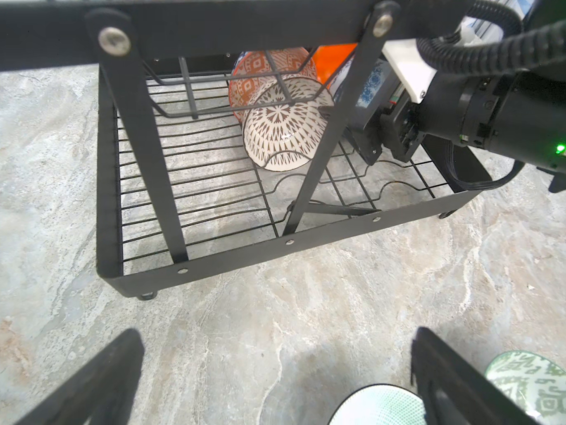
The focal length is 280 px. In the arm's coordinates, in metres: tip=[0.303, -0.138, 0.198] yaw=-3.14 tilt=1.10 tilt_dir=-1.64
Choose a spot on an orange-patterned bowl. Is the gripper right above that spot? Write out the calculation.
Orange-patterned bowl: pixel (246, 89)
Going straight down, the gripper lands at: (245, 377)
Gap right in the image ~ -0.019 m
Gap up in the image ~ 0.254 m
Image right, in the arm's axes = (cos(yaw), sin(yaw)) = (cos(-3.14), sin(-3.14)) = (-1.000, -0.002)
Image up, in the arm's axes = (-sin(yaw), cos(yaw)) = (0.002, -1.000)
Move = gap right * image right + gap up * image up = -0.019 * (-1.000, -0.002) + 0.254 * (0.002, -1.000) = (0.020, -0.254) m
Target = tip + move = (0.303, -0.138) + (0.020, -0.254) = (0.323, -0.392) m
Length of the move = sqrt(0.020**2 + (-0.254)**2) = 0.255 m
Lined up (within 0.02 m)? 0.255 >= 0.02, so no
